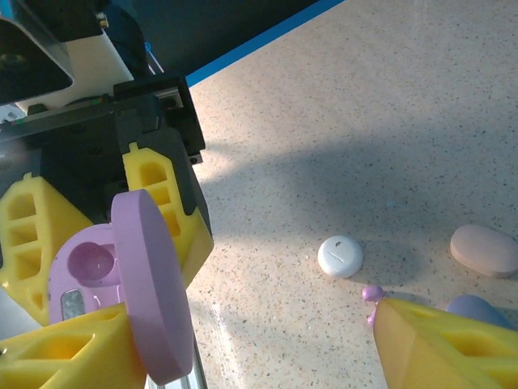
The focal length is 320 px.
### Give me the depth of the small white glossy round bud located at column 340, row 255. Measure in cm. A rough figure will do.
Maybe 35 cm.

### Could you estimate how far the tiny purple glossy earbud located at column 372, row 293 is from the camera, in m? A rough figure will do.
About 0.32 m from the camera.

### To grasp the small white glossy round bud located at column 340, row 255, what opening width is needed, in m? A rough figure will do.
I'd put it at 0.05 m.

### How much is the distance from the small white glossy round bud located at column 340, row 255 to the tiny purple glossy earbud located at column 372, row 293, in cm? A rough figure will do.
Close to 5 cm.

